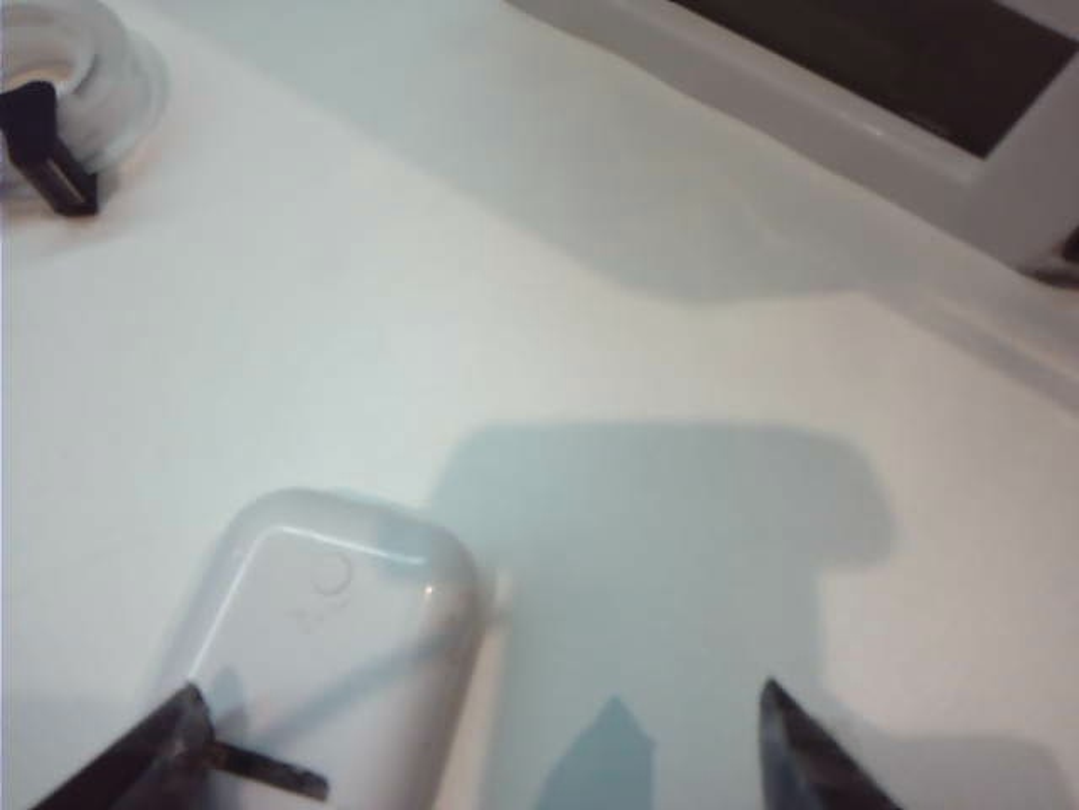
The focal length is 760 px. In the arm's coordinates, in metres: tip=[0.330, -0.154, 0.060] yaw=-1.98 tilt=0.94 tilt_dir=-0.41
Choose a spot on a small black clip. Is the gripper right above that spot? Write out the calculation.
Small black clip: pixel (39, 152)
Spot straight below the gripper: (496, 725)
Offset right in the image ≈ -0.089 m
Offset up in the image ≈ 0.098 m
Image right, in the arm's axes = (cos(yaw), sin(yaw)) = (cos(-1.98), sin(-1.98)) = (-0.398, -0.917)
Image up, in the arm's axes = (-sin(yaw), cos(yaw)) = (0.917, -0.398)
Move = offset right × image right + offset up × image up = -0.089 × (-0.398, -0.917) + 0.098 × (0.917, -0.398) = (0.125, 0.043) m
Target = tip + move = (0.330, -0.154) + (0.125, 0.043) = (0.455, -0.111) m
Length of the move = √(0.125² + 0.043²) = 0.132 m
Lined up (within 0.02 m)? 0.132 ≥ 0.02, so no
